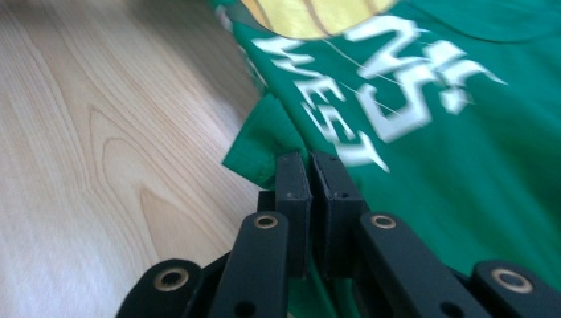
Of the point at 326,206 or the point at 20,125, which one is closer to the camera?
the point at 326,206

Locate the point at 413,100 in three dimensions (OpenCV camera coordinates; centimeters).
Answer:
(8.6, -3.8, 18.4)

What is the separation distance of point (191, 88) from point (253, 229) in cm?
18.2

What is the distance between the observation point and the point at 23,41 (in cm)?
25.8

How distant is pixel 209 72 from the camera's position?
0.753ft

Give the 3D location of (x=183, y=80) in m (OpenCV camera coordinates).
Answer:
(-0.076, -0.062, 0.227)

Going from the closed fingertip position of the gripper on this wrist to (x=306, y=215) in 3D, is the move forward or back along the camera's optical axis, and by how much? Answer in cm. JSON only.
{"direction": "back", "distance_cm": 3.6}

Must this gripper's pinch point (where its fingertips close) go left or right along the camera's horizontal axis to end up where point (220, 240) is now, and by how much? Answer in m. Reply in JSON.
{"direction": "left", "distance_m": 0.043}

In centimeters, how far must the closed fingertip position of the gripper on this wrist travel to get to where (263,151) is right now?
2.2

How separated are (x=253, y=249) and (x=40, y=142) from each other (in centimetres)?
21.8

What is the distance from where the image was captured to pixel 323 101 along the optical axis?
7.06 inches

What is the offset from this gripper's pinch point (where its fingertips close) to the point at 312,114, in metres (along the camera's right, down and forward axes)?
(0.011, -0.033, 0.058)

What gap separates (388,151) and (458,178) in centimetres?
4.1

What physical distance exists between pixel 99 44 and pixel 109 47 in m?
0.011

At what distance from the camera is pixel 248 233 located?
0.066 meters

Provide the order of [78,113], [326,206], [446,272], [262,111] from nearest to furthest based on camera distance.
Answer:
[446,272]
[326,206]
[262,111]
[78,113]

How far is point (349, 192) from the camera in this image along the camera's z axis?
0.078 metres

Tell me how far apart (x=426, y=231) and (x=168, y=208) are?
0.145 m

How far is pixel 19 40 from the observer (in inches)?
10.19

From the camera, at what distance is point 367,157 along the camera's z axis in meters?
0.165

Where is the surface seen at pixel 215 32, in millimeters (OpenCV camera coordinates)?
(-58, -112, 254)

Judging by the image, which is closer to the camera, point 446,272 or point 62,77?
point 446,272

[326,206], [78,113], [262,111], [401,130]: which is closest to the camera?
[326,206]

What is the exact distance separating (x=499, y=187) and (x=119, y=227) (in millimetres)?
218

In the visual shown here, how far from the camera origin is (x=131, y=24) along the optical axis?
0.869 ft

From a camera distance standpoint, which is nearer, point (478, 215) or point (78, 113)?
point (478, 215)

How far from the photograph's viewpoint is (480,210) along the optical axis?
150 mm
